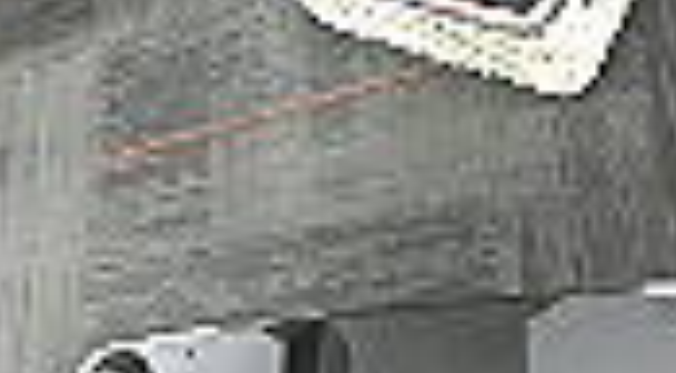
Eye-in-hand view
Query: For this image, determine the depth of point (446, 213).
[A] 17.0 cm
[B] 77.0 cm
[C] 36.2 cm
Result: [B] 77.0 cm
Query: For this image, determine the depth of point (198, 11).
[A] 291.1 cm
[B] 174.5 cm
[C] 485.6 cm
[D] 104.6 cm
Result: [D] 104.6 cm
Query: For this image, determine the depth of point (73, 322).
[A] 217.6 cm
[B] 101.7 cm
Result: [B] 101.7 cm
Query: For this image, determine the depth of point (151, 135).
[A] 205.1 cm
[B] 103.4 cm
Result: [B] 103.4 cm
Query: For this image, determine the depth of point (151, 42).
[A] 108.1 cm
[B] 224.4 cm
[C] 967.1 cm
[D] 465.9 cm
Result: [A] 108.1 cm
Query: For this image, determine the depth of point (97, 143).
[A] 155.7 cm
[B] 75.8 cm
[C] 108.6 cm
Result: [C] 108.6 cm
